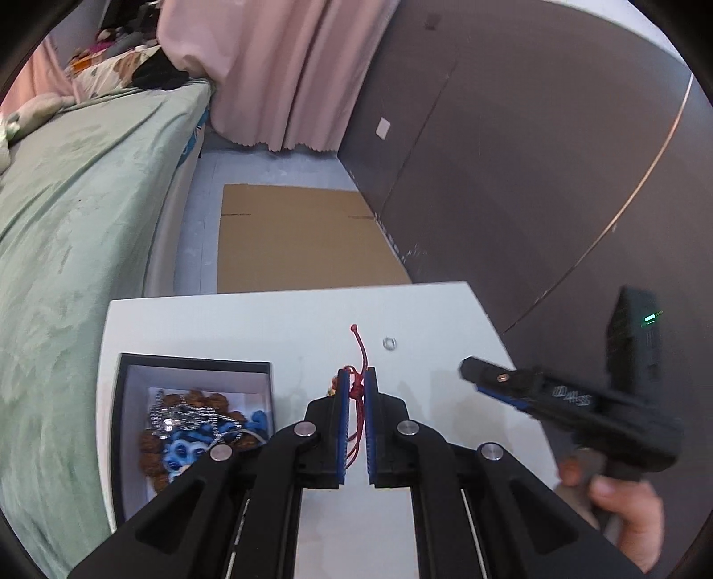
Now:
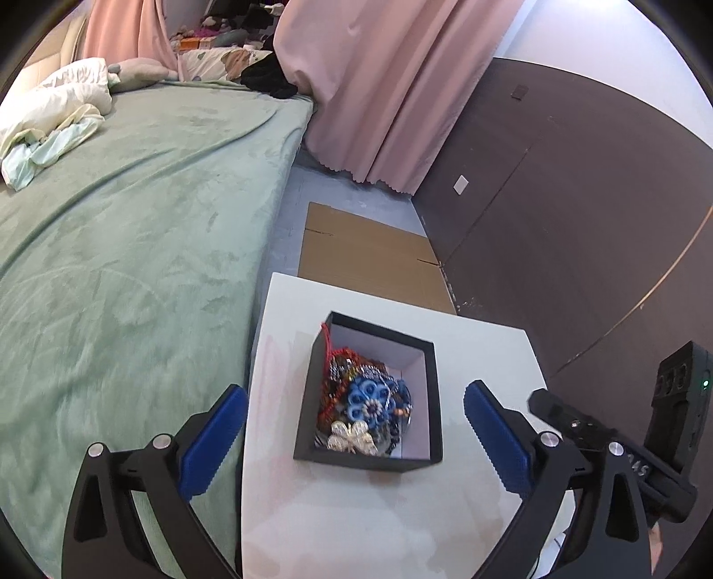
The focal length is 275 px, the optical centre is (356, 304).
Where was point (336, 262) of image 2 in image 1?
[257, 242]
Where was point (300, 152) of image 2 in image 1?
[206, 137]
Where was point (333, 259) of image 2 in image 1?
[254, 239]
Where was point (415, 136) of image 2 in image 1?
[326, 90]
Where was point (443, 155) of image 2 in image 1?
[361, 103]
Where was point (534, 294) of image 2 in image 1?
[483, 230]
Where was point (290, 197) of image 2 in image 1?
[204, 185]
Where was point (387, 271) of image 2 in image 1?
[316, 238]
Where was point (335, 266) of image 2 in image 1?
[257, 246]
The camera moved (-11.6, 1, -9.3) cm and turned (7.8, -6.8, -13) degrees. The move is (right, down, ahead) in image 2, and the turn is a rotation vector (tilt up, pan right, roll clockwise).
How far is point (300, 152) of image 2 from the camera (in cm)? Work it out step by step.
Match in image 1: (206, 137)
Lens distortion: too large to triangulate
Depth by eye: about 144.2 cm
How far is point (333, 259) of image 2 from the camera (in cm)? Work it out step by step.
Match in image 1: (254, 239)
Lens distortion: too large to triangulate
Depth by eye: about 106.7 cm
